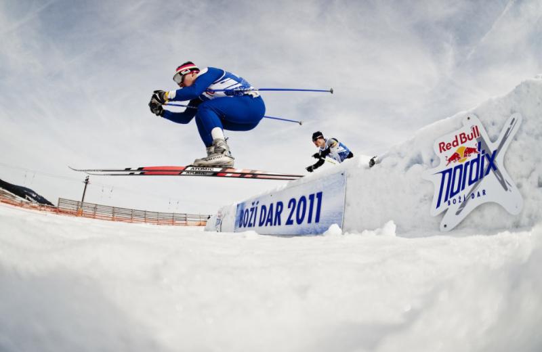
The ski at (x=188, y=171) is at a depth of 2.9 metres.
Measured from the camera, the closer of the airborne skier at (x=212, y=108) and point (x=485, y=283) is point (x=485, y=283).
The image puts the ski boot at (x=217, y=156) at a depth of 2.6 metres.
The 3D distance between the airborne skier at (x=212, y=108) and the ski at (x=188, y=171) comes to 0.6 metres.
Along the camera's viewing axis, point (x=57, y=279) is 0.8 metres out.
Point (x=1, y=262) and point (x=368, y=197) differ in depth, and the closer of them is point (x=1, y=262).
